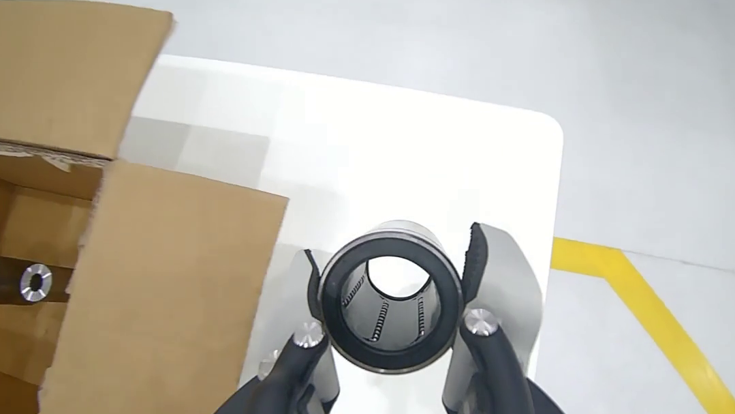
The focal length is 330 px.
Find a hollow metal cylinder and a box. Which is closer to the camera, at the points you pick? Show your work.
Hollow metal cylinder: pixel (382, 331), depth ≈ 11.6 cm
Box: pixel (97, 378), depth ≈ 18.7 cm
Compare the depths: 11.6 < 18.7
Answer: hollow metal cylinder
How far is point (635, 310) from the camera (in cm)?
91.1
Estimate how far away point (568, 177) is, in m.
1.013
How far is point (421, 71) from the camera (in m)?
1.103
